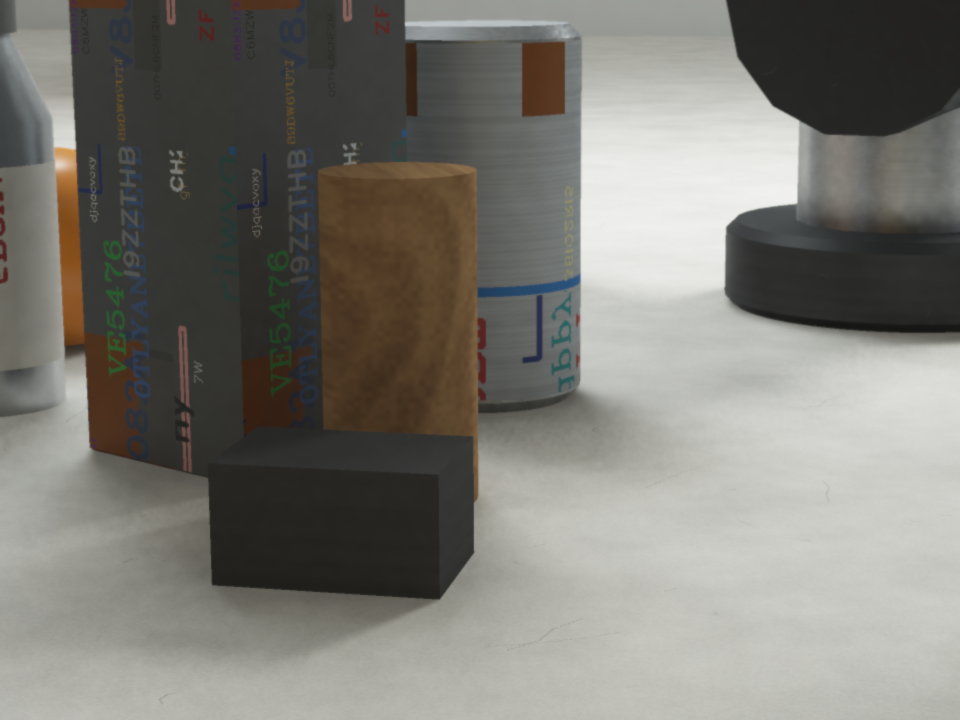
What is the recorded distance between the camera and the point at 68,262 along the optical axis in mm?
706

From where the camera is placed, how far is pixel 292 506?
45.2cm

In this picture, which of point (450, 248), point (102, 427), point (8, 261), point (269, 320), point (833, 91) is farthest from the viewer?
point (833, 91)

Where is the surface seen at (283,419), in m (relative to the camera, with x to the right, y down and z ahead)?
(-0.055, 0.017, 0.552)

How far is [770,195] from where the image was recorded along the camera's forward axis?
1200mm

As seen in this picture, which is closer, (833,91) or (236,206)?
(236,206)

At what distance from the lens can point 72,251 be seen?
70.6cm

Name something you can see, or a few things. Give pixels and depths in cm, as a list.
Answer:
- cylinder [399, 298]: 50.4 cm

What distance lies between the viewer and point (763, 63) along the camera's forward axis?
776mm

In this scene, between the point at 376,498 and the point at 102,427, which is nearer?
the point at 376,498

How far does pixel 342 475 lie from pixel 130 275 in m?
0.142

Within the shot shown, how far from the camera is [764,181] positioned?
127.5 centimetres

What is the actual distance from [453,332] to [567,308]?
0.429 feet

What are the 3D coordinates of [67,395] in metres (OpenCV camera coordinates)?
(-0.138, 0.012, 0.662)

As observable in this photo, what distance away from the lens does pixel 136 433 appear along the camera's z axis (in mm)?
572

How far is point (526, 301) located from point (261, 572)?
192 mm

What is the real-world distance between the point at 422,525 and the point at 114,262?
16.4cm

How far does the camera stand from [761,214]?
84.1 centimetres
